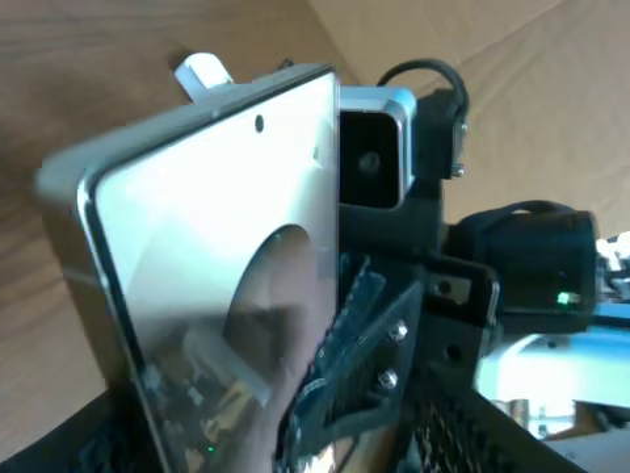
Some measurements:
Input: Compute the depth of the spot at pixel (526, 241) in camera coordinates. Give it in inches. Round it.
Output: 9 in
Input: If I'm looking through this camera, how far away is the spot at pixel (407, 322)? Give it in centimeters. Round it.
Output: 16 cm
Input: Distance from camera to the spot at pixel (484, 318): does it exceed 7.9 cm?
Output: Yes
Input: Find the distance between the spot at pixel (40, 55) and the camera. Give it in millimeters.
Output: 370 mm
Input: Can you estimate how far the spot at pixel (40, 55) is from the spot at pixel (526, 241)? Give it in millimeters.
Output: 419 mm
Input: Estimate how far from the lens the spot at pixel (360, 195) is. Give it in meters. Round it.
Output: 0.17 m
